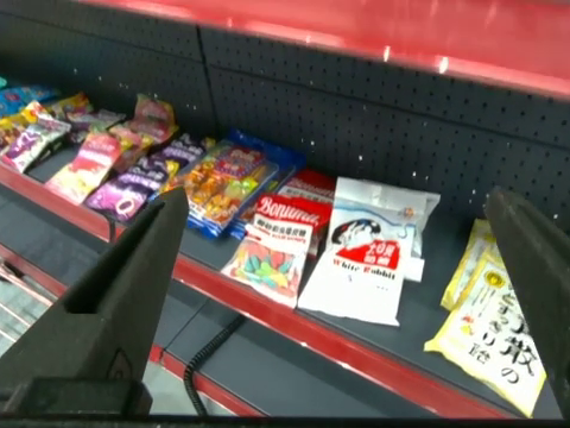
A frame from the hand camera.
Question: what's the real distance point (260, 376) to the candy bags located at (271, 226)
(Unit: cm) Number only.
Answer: 44.0

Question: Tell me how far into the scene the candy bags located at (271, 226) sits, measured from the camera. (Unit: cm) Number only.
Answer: 61.3

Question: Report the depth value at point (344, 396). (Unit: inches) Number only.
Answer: 32.8

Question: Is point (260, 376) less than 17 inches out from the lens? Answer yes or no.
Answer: No

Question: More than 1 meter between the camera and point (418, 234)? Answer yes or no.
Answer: No

